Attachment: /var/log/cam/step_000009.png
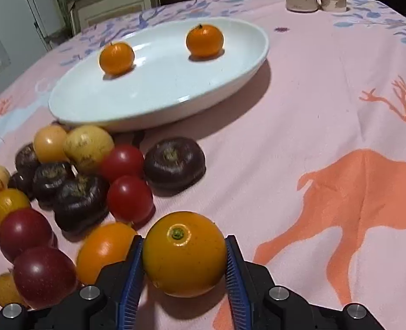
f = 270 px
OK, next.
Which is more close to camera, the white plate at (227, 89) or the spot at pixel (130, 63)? The white plate at (227, 89)
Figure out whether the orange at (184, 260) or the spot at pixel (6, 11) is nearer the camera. The orange at (184, 260)
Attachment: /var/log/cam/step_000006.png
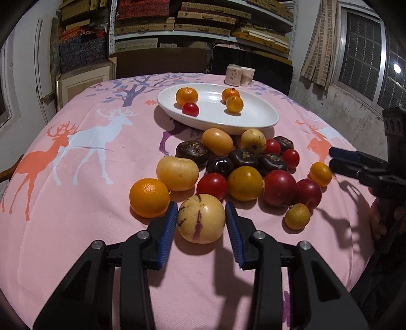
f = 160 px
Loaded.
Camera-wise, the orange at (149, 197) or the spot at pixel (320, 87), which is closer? The orange at (149, 197)
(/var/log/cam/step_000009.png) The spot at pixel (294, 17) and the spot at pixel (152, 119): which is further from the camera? The spot at pixel (294, 17)
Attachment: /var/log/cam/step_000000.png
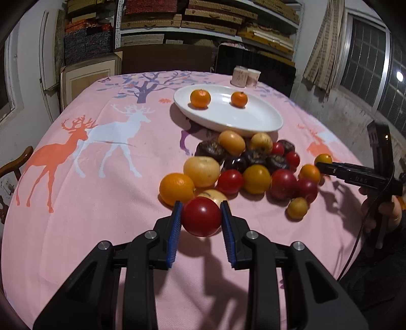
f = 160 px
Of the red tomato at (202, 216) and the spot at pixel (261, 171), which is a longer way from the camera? The spot at pixel (261, 171)
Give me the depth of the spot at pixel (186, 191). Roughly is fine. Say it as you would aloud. Sixteen centimetres
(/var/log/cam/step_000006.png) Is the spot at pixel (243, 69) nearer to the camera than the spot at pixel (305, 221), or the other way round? The spot at pixel (305, 221)
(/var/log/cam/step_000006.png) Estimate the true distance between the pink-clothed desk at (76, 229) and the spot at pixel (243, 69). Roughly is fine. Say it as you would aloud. Seventy-one centimetres
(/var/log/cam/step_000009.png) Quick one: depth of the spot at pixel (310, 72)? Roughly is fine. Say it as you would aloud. Twenty-six centimetres
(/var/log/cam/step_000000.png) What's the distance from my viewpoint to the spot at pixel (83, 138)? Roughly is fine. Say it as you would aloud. Twenty-two centimetres
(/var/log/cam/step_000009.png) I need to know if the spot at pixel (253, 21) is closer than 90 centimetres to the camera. Yes
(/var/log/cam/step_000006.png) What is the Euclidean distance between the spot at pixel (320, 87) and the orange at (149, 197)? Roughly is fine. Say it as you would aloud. One hundred eighty-seven centimetres
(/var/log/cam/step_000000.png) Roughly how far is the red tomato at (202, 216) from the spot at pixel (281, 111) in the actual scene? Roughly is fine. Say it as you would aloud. Fifty-one centimetres
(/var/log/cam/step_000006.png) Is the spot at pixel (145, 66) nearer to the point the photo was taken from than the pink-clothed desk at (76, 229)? No
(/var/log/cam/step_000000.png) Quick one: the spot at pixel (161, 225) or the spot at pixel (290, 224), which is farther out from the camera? The spot at pixel (290, 224)
